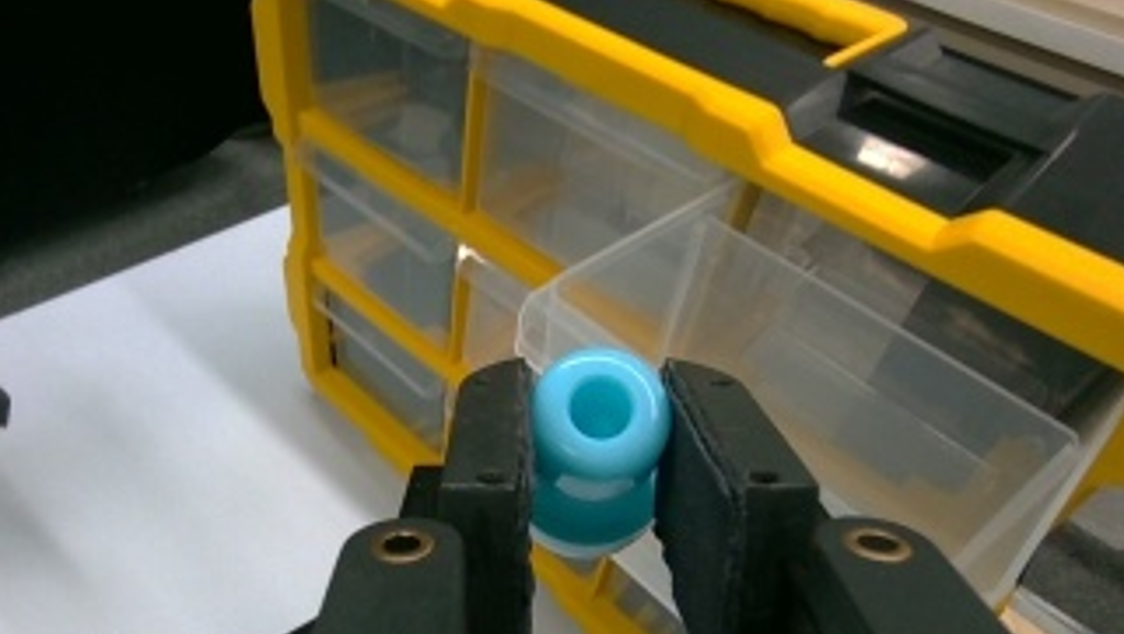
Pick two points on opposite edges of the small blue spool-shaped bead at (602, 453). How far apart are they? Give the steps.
True size ≈ 2.7 cm
Edge pixels: (602, 348), (602, 555)
Apparent size = 555 − 348 = 207 px
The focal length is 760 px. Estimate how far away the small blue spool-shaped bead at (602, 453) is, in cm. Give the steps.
Depth = focal length × true size / apparent size = 760 × 2.7 / 207 = 9.9 cm
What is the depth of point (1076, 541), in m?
1.33
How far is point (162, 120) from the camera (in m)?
1.57
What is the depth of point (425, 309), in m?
0.41
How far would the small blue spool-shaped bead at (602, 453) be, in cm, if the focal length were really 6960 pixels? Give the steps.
Depth = focal length × true size / apparent size = 6960 × 2.7 / 207 = 90.8 cm
